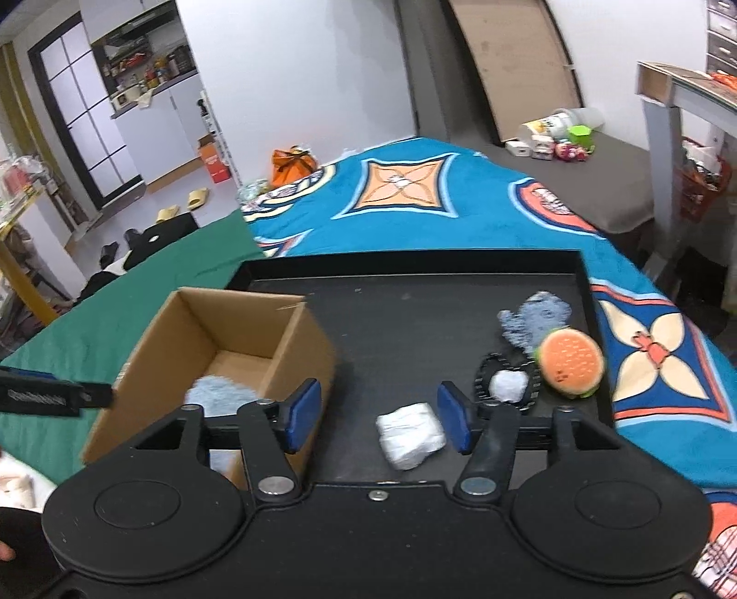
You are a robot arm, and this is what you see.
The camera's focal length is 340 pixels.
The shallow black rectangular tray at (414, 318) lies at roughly 325 millimeters from the camera.
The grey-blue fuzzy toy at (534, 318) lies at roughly 272 millimeters from the camera.
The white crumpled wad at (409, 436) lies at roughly 226 millimeters from the camera.
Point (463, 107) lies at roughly 619 millimeters from the camera.
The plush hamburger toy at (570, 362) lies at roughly 227 millimeters from the camera.
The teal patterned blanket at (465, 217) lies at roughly 425 millimeters from the camera.
